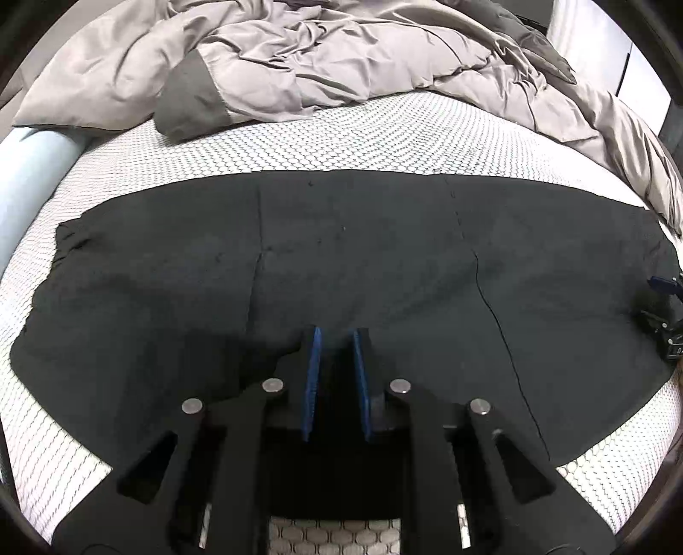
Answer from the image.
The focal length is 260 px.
Any idea how far the white honeycomb-pattern mattress near (341,132) is from the rumpled grey duvet near (341,56) in meters? 0.186
Find the depth of the spot at pixel (514,343). Give it in meters. 0.136
From the camera's viewpoint, is the rumpled grey duvet near (341,56) closer in than the spot at pixel (307,162)? True or false? False
Tell me which of the spot at pixel (408,291) and the white honeycomb-pattern mattress near (341,132) sits nearer to the lens. spot at pixel (408,291)
Is the spot at pixel (168,102) nearer the camera than the spot at pixel (270,427), or is it the reverse? spot at pixel (270,427)
